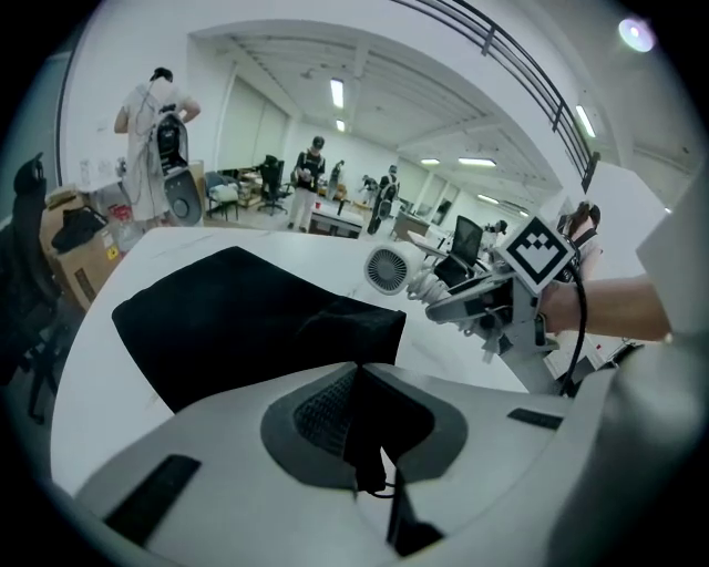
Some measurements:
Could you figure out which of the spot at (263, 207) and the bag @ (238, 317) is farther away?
The spot at (263, 207).
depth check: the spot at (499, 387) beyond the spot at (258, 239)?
No.
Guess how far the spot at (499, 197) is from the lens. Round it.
Approximately 173 inches.
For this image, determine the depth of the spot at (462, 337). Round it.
Approximately 12 inches.
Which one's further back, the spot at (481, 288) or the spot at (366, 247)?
The spot at (366, 247).
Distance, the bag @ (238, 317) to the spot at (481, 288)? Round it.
Approximately 11 inches.
